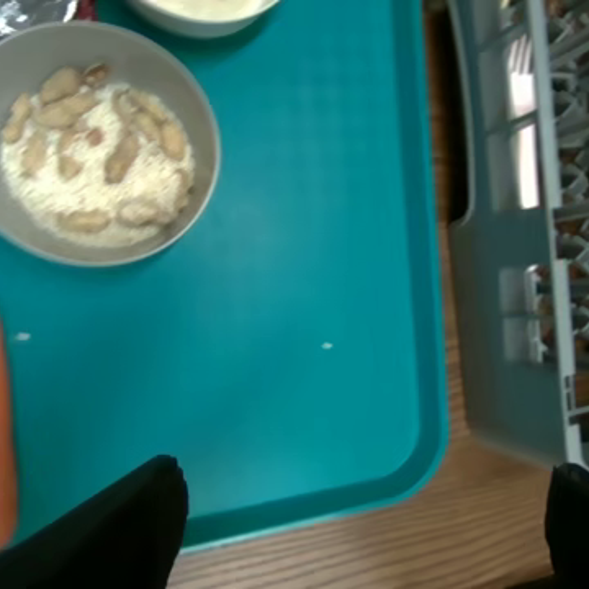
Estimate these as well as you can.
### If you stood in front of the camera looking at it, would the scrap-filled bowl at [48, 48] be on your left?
no

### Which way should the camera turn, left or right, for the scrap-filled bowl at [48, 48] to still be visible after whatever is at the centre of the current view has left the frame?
left

